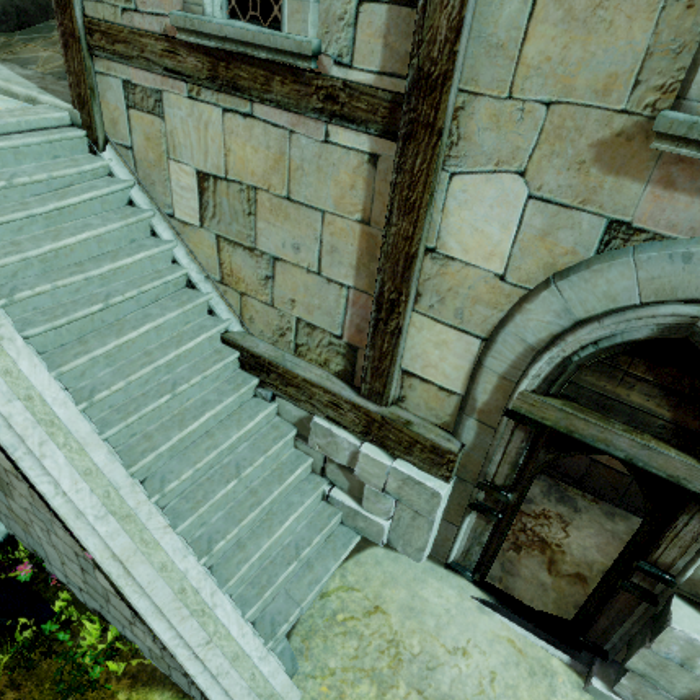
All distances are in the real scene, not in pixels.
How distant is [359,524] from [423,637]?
4.45 feet

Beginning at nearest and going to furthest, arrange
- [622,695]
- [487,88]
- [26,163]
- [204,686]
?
[487,88]
[204,686]
[622,695]
[26,163]

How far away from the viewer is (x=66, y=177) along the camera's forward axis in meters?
5.67

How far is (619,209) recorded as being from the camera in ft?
11.4

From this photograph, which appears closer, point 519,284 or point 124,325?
point 519,284

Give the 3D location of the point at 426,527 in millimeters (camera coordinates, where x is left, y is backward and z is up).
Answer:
(-816, -5392, -1908)

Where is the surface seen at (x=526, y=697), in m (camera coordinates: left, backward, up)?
(-1.72, -4.80, -3.40)

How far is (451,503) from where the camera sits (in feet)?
17.6

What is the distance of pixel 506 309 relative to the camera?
4203 millimetres

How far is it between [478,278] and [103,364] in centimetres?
360

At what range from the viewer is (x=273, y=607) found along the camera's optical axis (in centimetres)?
509

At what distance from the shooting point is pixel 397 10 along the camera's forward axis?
12.4 feet

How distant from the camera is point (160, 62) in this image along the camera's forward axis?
16.6 ft

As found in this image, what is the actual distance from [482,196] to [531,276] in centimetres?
70

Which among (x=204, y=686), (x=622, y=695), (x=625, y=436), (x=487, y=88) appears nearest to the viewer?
(x=487, y=88)

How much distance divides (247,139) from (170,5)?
1.23m

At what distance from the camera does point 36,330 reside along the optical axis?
15.4ft

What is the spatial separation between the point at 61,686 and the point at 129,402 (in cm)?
262

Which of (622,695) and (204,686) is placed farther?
(622,695)

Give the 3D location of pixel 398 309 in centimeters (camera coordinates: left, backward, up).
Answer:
(-43, -465, 34)

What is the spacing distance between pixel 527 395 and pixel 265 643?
11.1 feet

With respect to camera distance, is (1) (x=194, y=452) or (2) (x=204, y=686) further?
(1) (x=194, y=452)

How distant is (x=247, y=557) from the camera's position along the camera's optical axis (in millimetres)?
5052
